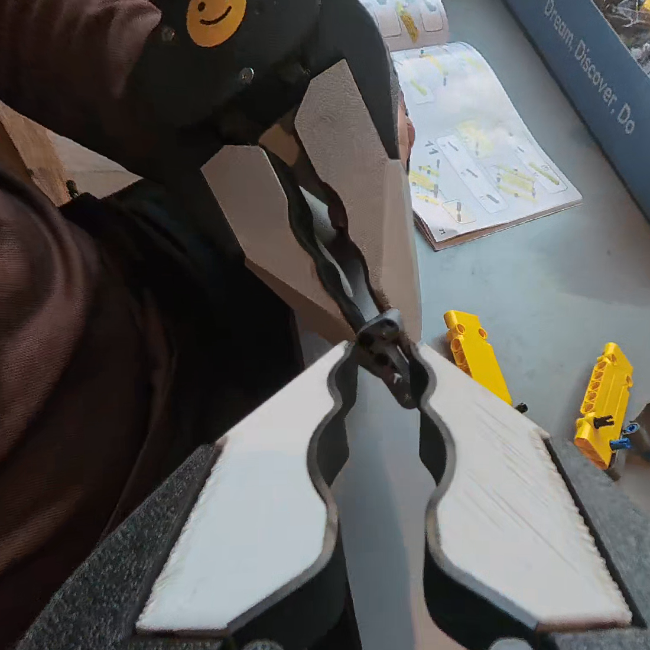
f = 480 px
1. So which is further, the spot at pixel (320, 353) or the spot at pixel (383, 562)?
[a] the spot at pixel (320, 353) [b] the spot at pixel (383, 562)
a
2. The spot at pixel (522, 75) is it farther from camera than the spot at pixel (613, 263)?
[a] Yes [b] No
a
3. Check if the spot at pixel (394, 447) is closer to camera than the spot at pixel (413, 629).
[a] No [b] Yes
a
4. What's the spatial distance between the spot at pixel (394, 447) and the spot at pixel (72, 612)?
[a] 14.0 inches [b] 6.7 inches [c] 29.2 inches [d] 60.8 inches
b
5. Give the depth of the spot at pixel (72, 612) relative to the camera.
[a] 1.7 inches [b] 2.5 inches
b
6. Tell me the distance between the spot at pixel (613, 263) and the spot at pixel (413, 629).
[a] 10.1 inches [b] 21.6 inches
a
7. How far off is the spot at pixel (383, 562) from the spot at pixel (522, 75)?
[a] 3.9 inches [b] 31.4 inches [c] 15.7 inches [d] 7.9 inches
c
